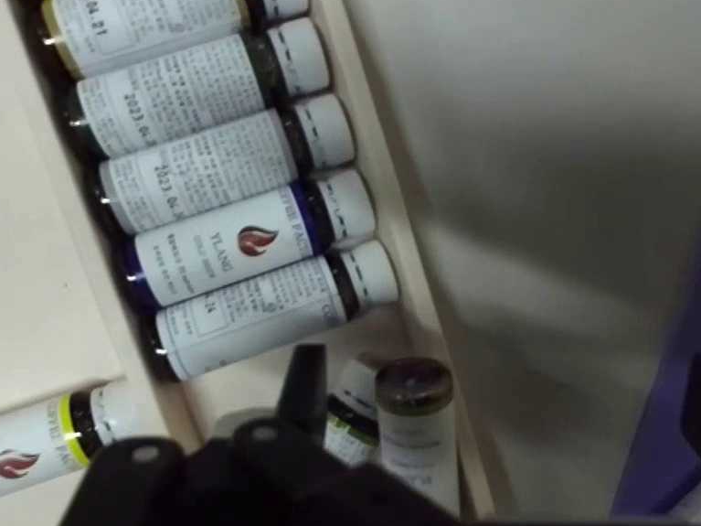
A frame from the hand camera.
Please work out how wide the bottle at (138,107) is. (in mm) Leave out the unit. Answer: 23
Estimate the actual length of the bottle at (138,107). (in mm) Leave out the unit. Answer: 78
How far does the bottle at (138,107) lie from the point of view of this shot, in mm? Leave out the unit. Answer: 195
